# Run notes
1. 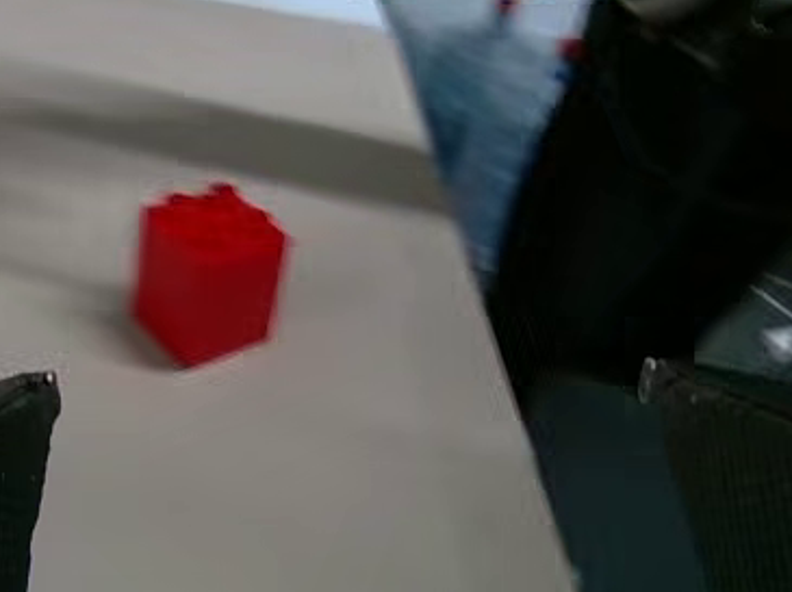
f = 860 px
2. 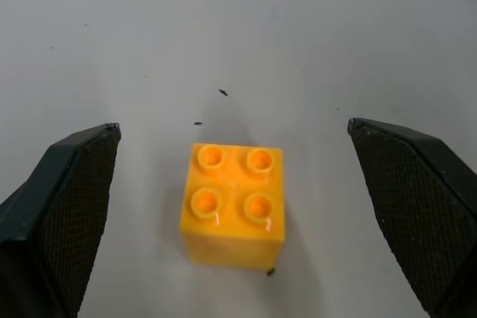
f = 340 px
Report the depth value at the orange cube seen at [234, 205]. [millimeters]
112
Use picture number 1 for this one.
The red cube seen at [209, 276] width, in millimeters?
41
